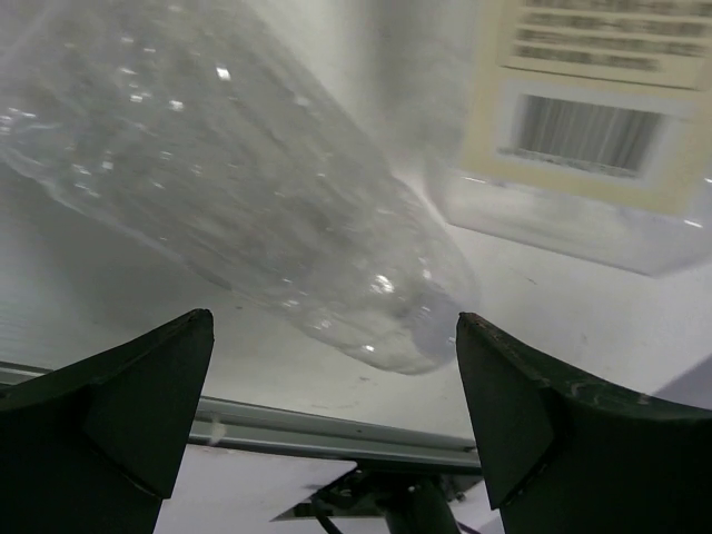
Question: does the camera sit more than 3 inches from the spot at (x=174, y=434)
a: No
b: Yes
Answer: b

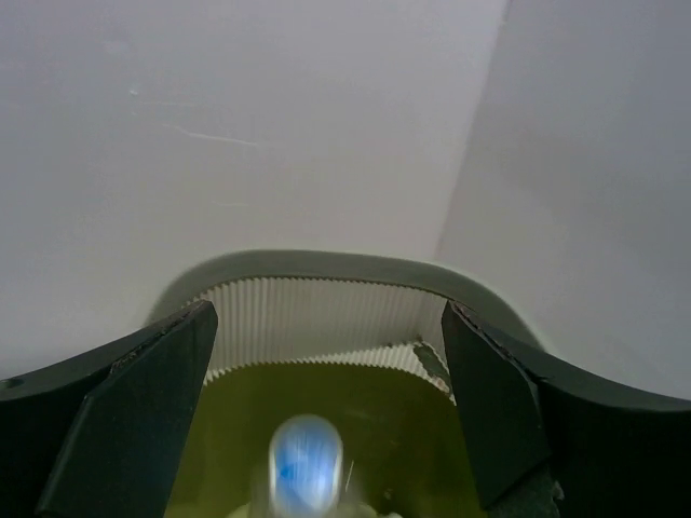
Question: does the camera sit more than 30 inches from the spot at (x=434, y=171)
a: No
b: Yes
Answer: a

